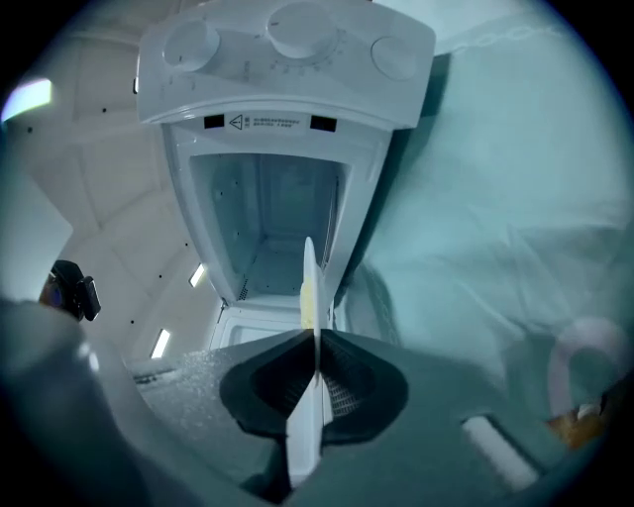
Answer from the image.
the spot at (x=217, y=195) depth estimate	0.178 m.
distance camera to the label at (x=261, y=122)	0.093 m.
the spot at (x=192, y=216) observed depth	0.149 m.
the spot at (x=444, y=245) observed depth	0.081 m.
